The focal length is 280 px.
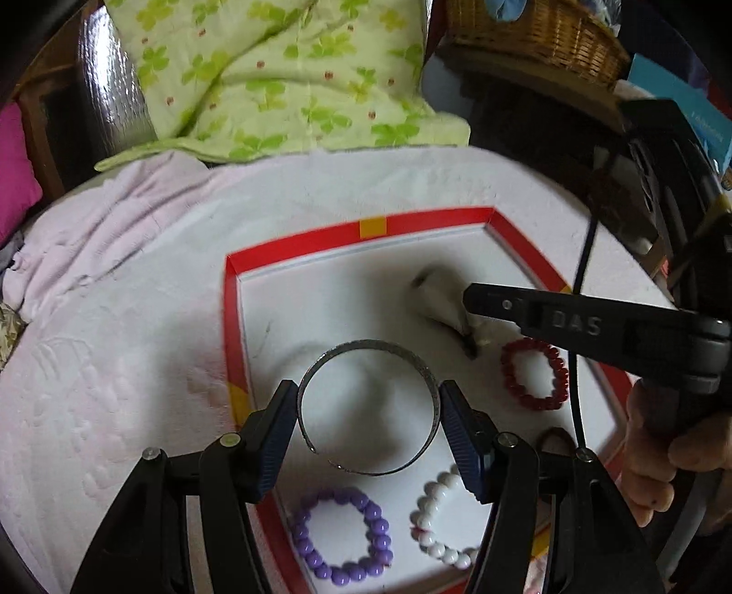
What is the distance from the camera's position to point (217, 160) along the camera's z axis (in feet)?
1.28

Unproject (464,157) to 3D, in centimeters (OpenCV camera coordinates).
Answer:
(18.6, -29.5, 44.6)

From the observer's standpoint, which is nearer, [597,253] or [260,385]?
[260,385]

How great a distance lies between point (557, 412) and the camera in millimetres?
158

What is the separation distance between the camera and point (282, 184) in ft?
1.12

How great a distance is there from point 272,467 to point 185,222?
0.35 metres

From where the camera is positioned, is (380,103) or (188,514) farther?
(380,103)

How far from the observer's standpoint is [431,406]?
0.16 metres

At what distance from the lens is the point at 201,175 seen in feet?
1.13

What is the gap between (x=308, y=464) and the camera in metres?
0.14

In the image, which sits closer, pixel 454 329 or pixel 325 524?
pixel 325 524

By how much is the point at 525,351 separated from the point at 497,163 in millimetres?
437

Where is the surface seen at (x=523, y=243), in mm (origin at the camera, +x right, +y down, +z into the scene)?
(154, -68, 237)

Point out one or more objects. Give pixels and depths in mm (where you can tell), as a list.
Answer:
- red-edged tray [301, 244]: 220 mm
- pale pink blanket [114, 329]
- green clover-print quilt [274, 77]
- white bead bracelet [438, 521]
- thin open silver bangle [366, 406]
- purple bead bracelet [343, 535]

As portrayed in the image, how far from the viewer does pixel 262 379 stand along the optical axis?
0.552ft

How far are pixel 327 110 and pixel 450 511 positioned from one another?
0.66 metres

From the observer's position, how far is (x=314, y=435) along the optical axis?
14.9 cm

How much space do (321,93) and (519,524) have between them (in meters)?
0.69
